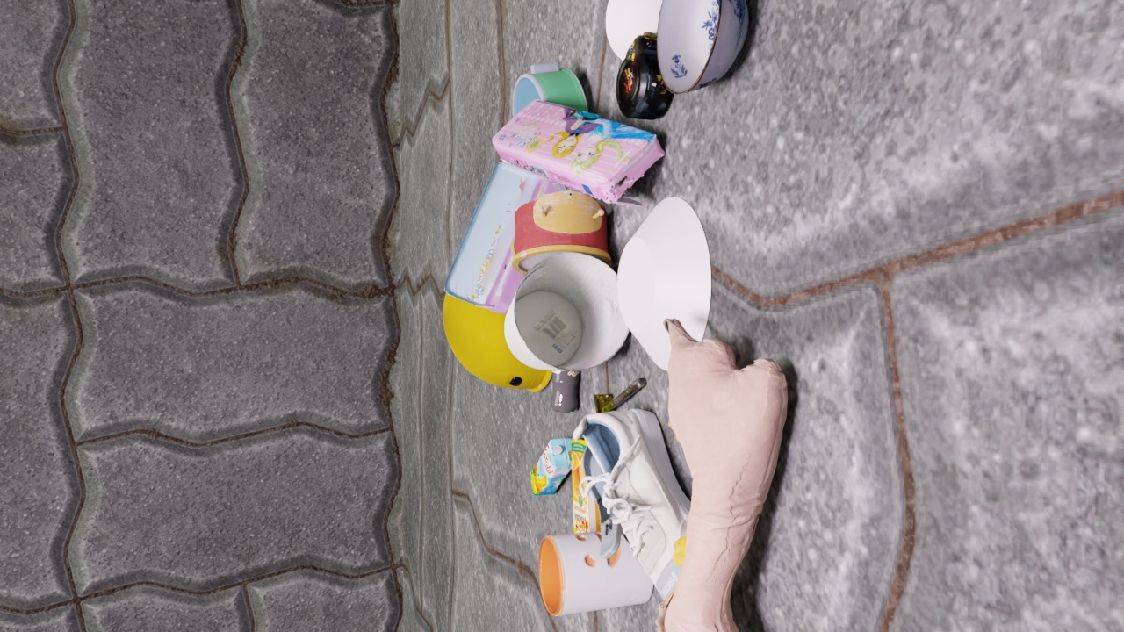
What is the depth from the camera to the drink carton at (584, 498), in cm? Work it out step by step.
Opposite edges: (585, 440), (589, 532)
Actual size across the view ~ 10.9 cm
Apparent size = sqrt((589 - 585)**2 + (532 - 440)**2) = 92 px
Focal length ~ 810 px
Distance from the camera = focal length * actual size / apparent size = 810 * 10.9 / 92 = 96.0 cm
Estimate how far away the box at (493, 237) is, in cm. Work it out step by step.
Opposite edges: (530, 171), (471, 303)
Actual size across the view ~ 20.5 cm
Apparent size = sqrt((530 - 471)**2 + (303 - 171)**2) = 145 px
Distance from the camera = focal length * actual size / apparent size = 810 * 20.5 / 145 = 114.5 cm
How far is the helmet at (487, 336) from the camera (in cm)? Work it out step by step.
Opposite edges: (447, 294), (523, 389)
Actual size across the view ~ 18.9 cm
Apparent size = sqrt((523 - 447)**2 + (389 - 294)**2) = 122 px
Distance from the camera = focal length * actual size / apparent size = 810 * 18.9 / 122 = 125.5 cm
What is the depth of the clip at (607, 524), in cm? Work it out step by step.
Opposite edges: (591, 436), (607, 561)
Actual size across the view ~ 13.5 cm
Apparent size = sqrt((607 - 591)**2 + (561 - 436)**2) = 126 px
Distance from the camera = focal length * actual size / apparent size = 810 * 13.5 / 126 = 86.8 cm
